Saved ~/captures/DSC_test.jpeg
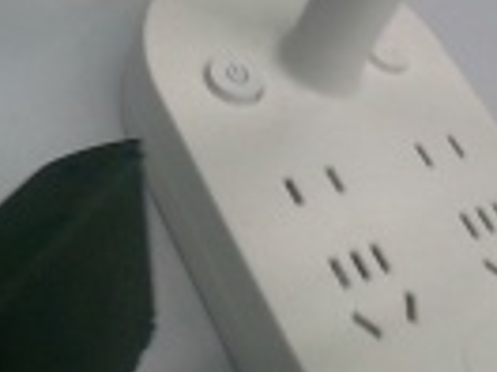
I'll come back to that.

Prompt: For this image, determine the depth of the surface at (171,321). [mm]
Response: About 211 mm.

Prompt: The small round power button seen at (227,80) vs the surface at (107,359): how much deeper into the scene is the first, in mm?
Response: The small round power button seen at (227,80) sits 127 mm further back.

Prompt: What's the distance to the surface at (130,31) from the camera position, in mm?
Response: Depth: 259 mm.

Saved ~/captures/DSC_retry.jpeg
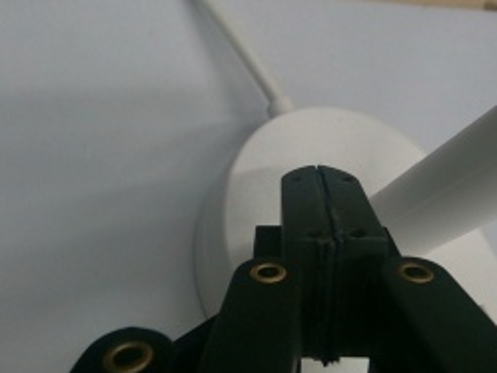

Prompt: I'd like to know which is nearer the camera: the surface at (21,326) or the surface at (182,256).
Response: It's the surface at (21,326).

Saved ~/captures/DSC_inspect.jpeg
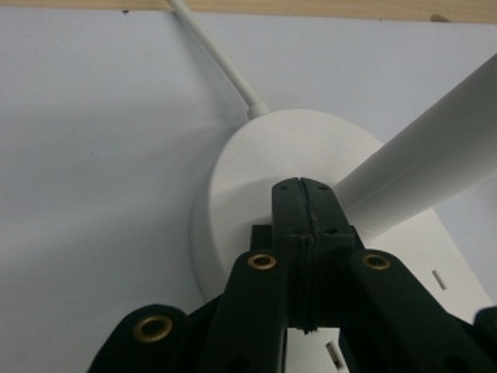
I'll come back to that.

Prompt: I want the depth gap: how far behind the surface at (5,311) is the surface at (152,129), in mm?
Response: Approximately 43 mm.

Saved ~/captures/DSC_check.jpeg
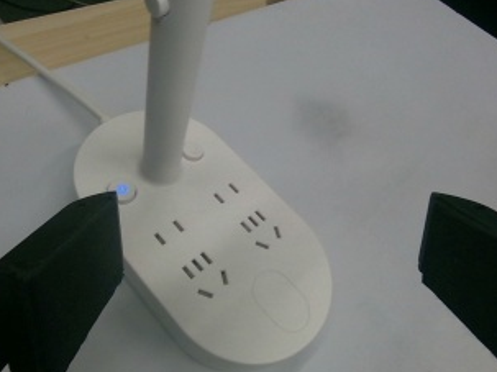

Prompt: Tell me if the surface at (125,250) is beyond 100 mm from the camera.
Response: Yes.

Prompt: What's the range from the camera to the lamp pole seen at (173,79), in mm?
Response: Looks like 148 mm.

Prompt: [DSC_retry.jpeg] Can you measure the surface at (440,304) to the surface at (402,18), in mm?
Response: The distance is about 238 mm.

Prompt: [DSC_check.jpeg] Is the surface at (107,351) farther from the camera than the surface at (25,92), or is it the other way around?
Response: I'd go with the surface at (25,92).

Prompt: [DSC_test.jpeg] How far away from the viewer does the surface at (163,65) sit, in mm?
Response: It's 215 mm away.

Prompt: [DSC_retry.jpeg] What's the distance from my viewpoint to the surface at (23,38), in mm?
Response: 153 mm, roughly.

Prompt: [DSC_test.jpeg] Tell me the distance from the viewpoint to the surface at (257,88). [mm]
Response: It's 217 mm away.

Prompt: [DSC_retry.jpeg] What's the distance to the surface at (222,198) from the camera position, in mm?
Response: 121 mm.

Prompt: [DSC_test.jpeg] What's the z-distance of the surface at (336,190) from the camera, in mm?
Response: Close to 209 mm.

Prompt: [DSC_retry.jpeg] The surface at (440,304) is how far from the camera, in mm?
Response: 62 mm or so.

